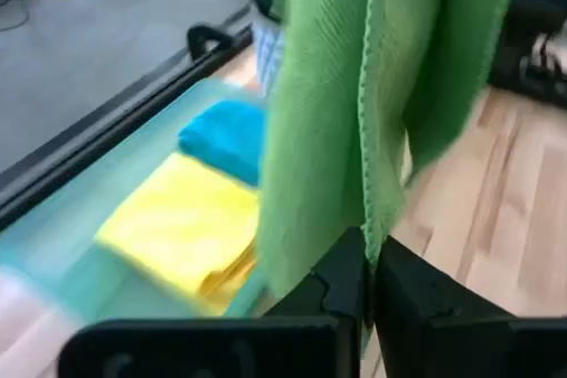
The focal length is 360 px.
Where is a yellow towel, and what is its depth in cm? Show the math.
Location: (180, 227)
Opposite edges: (157, 279), (223, 175)
Span in pixels = √((223 − 157)² + (279 − 175)²) = 123 px
Real span ≈ 10.7 cm
Depth = focal length × real span / span in pixels = 360 × 10.7 / 123 = 31.3 cm
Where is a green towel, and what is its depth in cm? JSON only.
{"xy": [391, 36], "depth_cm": 8.8}
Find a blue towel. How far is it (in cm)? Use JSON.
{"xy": [223, 135], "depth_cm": 35.6}
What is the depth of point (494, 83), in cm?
52.0
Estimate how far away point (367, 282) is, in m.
0.088
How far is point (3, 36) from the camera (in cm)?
205.8
